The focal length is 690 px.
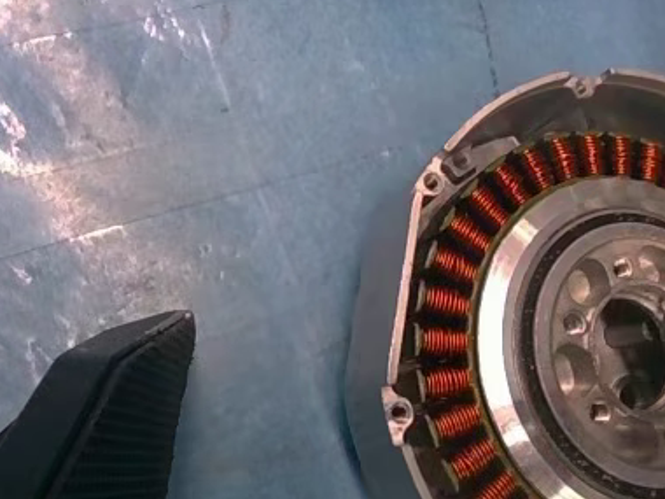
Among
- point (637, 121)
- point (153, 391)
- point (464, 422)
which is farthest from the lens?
point (637, 121)

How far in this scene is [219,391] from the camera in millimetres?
118

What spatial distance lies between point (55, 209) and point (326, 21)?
0.218 ft

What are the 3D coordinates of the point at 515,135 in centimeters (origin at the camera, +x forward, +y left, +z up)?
(12.8, -3.4, 2.1)

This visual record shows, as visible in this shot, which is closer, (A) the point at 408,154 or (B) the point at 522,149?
(B) the point at 522,149

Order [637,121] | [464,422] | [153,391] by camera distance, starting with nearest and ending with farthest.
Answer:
[153,391]
[464,422]
[637,121]

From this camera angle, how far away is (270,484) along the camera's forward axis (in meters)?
0.117

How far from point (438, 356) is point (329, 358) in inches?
0.98

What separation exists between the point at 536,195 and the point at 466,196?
1.3 centimetres

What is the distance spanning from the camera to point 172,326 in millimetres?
92

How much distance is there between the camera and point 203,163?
0.128 metres

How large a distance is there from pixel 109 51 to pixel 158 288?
45 mm

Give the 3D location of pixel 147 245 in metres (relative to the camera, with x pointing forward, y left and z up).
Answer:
(0.121, 0.032, 0.001)

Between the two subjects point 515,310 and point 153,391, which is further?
point 515,310

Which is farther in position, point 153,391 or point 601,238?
point 601,238

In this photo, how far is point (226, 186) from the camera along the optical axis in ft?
0.421

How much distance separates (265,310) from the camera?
0.124 m

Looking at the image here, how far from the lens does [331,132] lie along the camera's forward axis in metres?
0.138

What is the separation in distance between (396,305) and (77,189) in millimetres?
58

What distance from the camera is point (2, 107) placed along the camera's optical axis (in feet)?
0.389

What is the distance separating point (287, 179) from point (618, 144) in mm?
61

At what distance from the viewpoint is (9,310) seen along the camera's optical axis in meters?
0.111

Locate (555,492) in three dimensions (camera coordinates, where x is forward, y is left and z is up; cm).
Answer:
(10.6, -3.5, -3.8)
